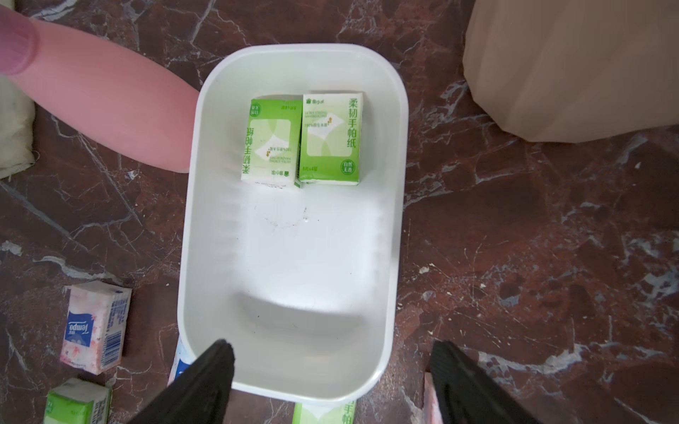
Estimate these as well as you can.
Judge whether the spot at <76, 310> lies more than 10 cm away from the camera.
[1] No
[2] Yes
[2]
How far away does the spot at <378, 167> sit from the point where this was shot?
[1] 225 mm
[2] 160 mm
[1]
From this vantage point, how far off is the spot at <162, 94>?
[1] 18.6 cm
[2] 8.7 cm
[1]
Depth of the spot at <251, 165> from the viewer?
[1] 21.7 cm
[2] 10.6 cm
[1]
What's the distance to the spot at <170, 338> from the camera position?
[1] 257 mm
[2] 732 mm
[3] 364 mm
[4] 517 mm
[1]
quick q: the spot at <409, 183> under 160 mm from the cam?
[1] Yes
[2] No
[2]
